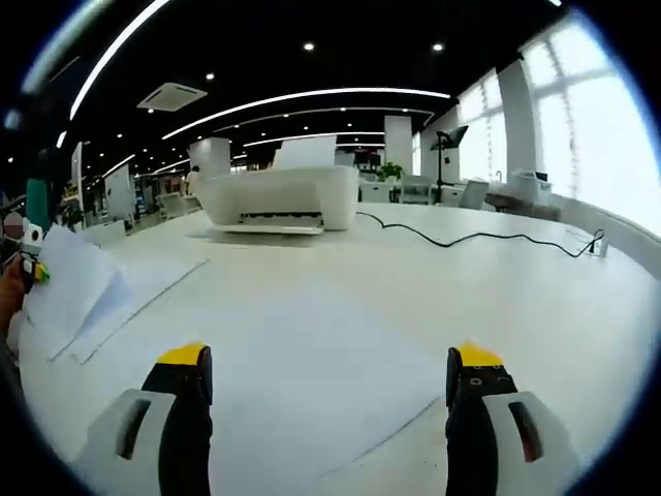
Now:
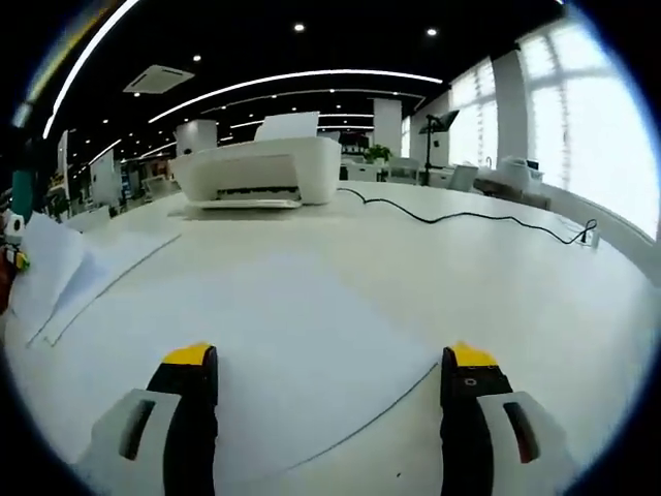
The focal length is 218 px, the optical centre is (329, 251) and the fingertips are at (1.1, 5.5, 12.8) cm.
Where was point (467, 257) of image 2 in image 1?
[481, 279]
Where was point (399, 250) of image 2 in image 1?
[419, 276]
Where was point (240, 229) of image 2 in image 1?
[268, 256]
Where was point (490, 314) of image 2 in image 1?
[500, 329]
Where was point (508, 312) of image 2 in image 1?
[516, 326]
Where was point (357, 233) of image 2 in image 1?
[380, 259]
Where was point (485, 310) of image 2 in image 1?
[496, 326]
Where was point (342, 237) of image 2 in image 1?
[366, 264]
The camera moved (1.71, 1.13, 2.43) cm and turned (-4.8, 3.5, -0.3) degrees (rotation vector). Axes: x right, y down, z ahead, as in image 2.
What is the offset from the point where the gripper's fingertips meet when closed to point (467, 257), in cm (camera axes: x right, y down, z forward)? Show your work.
Match in image 1: (481, 279)
Lens distortion: too large to triangulate
Estimated depth ≈ 23.2 cm
Right of the camera ≈ 17.1 cm
Down from the camera ≈ 0.8 cm
Offset = (right, down, depth) − fingertips = (17.1, 0.8, 23.2) − (1.1, 5.5, 12.8) = (16.0, -4.7, 10.4) cm
If I closed now, would that point be between the fingertips? no
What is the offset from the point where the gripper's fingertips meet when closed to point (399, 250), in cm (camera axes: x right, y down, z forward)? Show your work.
Match in image 1: (419, 276)
Lens distortion: small
Without the rotation = (419, 276) rotated by (4.8, -3.5, 0.3) degrees = (403, 258)
Disparity in y = 258 − 250 = 8 px, too small to triangulate
Estimated depth ≈ 25.2 cm
Right of the camera ≈ 8.4 cm
Down from the camera ≈ -0.1 cm
Offset = (right, down, depth) − fingertips = (8.4, -0.1, 25.2) − (1.1, 5.5, 12.8) = (7.3, -5.6, 12.4) cm
If I closed now, would that point be between the fingertips? no
